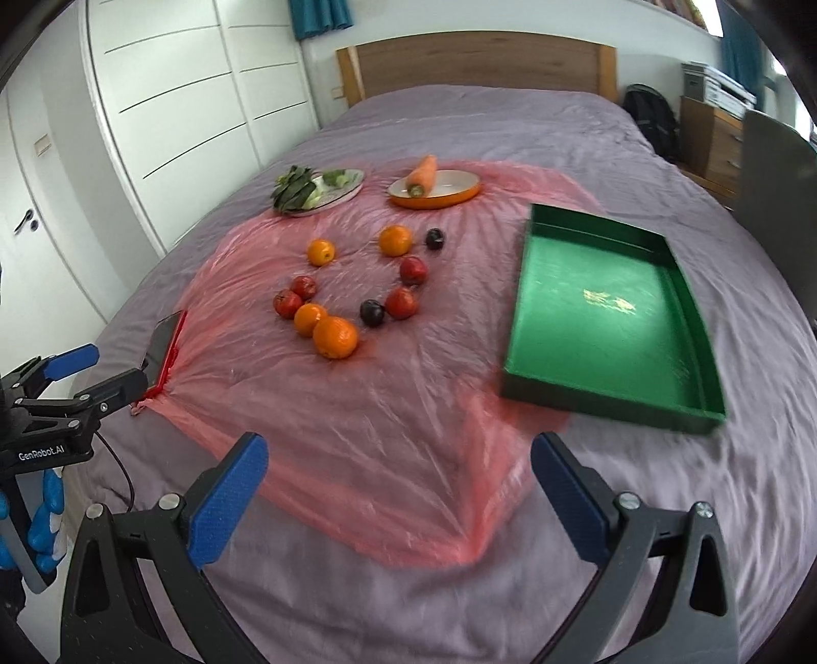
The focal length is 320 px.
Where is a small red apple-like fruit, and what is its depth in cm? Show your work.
Position in the image: (401, 303)
Edges: (390, 292), (412, 314)
Size in pixels = sqrt((412 - 390)^2 + (314 - 292)^2) = 31 px
True size: about 3.2 cm
Distance = focal length * true size / size in pixels = 320 * 3.2 / 31 = 33.0 cm
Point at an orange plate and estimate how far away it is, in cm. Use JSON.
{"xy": [460, 187], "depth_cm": 52.0}
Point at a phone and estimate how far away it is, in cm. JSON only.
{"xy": [163, 351], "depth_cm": 37.0}
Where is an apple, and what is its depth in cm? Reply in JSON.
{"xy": [412, 268], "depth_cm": 34.4}
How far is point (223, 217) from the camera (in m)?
0.654
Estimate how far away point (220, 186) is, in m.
1.089
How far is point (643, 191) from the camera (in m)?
0.473
